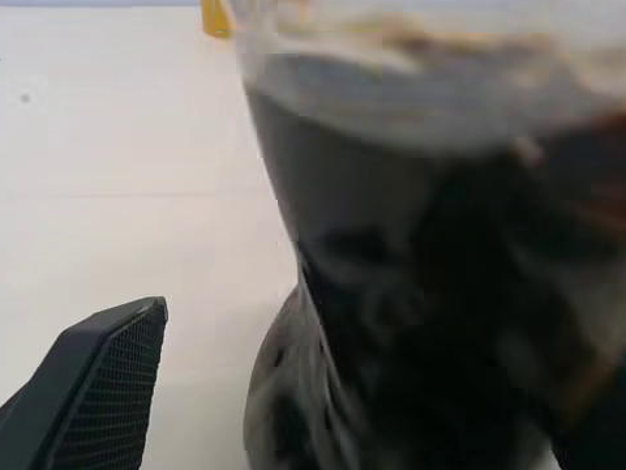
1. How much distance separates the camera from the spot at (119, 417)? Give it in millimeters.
The spot at (119, 417) sits about 75 mm away.
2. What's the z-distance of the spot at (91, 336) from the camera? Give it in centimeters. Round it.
7 cm from the camera.
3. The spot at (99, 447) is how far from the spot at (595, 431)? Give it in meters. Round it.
~0.07 m
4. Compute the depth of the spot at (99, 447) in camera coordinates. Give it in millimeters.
The spot at (99, 447) sits about 67 mm away.
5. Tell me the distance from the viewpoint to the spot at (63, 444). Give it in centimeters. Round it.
6 cm from the camera.
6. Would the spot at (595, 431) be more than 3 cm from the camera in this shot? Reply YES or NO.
YES.
